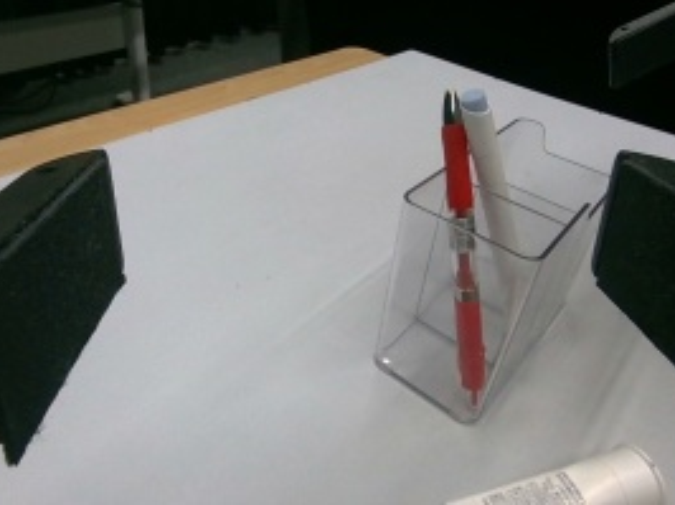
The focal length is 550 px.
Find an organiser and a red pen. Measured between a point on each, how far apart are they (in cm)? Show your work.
Organiser: at (529, 272), depth ~ 20.7 cm
Red pen: at (452, 130), depth ~ 24.7 cm
Gap in the image plane ~ 6.2 cm
Depth gap = 24.7 - 20.7 = 4.0 cm
Distance = sqrt(gap in the image plane**2 + depth gap**2) = sqrt(6.2**2 + 4.0**2) = 7.4 cm
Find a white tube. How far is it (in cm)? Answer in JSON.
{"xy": [615, 478], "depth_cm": 21.7}
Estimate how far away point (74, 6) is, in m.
2.018
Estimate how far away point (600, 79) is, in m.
0.926
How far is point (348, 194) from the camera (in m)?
0.427
